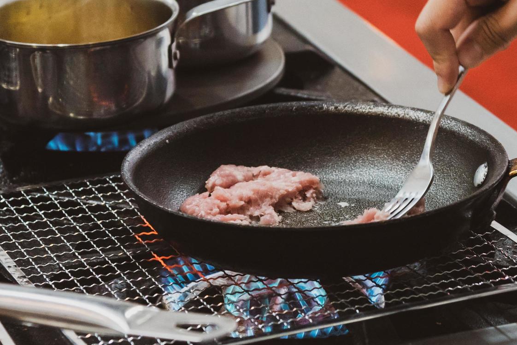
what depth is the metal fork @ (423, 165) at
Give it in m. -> Approx. 0.857 m
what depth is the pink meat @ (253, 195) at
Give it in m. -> Approx. 0.854 m
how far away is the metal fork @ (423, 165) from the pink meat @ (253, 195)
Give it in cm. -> Approx. 12.1 cm
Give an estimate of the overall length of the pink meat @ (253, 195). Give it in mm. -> Approx. 99 mm
